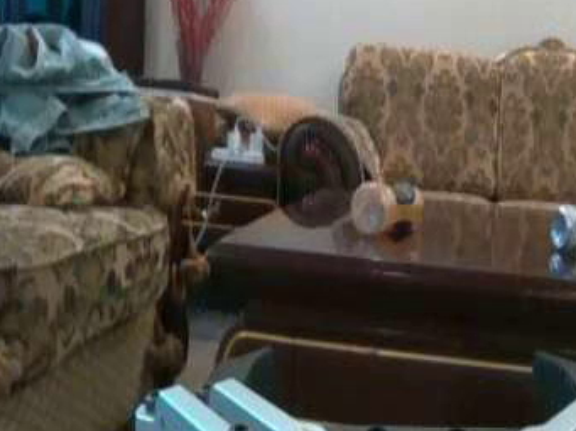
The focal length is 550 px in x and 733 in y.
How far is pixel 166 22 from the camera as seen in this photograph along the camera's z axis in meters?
3.127

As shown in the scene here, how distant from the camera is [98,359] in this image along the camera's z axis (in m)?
1.321

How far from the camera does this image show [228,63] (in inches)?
119.87

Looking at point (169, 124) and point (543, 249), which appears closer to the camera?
point (543, 249)

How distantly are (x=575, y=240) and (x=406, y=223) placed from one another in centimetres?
29.6

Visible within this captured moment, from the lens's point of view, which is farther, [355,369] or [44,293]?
[44,293]

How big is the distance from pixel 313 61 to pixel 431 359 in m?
2.292

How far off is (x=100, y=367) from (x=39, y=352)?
0.981 ft

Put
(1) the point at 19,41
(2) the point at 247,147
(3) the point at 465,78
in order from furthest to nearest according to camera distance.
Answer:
(3) the point at 465,78
(2) the point at 247,147
(1) the point at 19,41

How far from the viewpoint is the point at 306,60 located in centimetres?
294.2

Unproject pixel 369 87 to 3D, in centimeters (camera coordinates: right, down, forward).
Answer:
(39.3, -46.3, 256.7)

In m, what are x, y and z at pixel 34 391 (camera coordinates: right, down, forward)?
(-0.462, 0.243, 1.118)

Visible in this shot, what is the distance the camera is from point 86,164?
143.9 cm

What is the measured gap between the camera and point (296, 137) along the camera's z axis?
80.72 inches

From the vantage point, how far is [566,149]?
7.636 feet

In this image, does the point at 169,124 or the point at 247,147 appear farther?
the point at 247,147

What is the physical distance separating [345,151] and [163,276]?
0.829m

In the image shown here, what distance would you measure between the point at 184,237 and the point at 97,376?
412 mm

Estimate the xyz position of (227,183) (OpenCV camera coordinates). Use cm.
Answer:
(-22.6, -10.0, 221.8)

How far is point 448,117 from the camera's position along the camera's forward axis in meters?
2.473

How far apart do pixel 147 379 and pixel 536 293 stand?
1113 millimetres

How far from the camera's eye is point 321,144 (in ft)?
6.659

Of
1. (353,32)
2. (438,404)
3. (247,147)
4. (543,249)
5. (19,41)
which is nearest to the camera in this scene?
(438,404)
